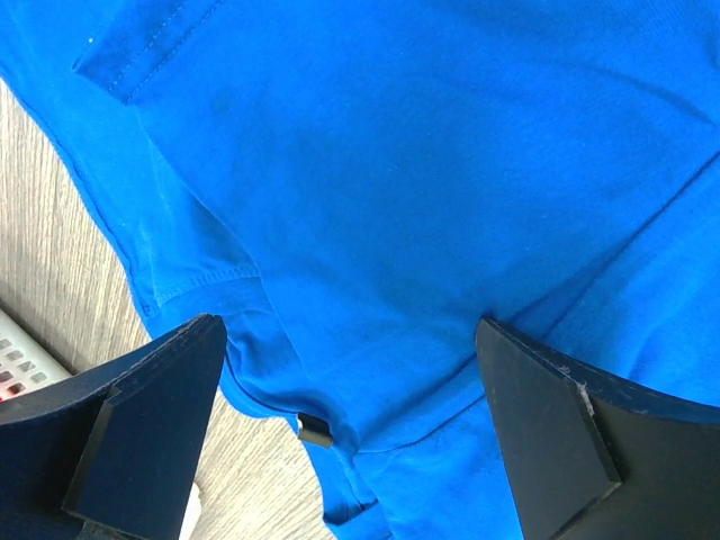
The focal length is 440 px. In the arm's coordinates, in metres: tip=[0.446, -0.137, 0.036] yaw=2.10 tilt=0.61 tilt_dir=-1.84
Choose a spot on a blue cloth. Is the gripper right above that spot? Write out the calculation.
Blue cloth: at (353, 179)
Going straight down, the gripper lands at: (365, 311)
Error right in the picture ≈ -0.005 m
Error up in the picture ≈ 0.046 m
Picture right, in the arm's axes = (cos(yaw), sin(yaw)) = (cos(2.10), sin(2.10)) = (-0.505, 0.863)
Picture up, in the arm's axes = (-sin(yaw), cos(yaw)) = (-0.863, -0.505)
Move = error right × picture right + error up × picture up = -0.005 × (-0.505, 0.863) + 0.046 × (-0.863, -0.505) = (-0.037, -0.028) m
Target = tip + move = (0.446, -0.137) + (-0.037, -0.028) = (0.409, -0.165) m
Length of the move = √((-0.037)² + (-0.028)²) = 0.046 m
Lined up (within 0.02 m)? 0.046 ≥ 0.02, so no
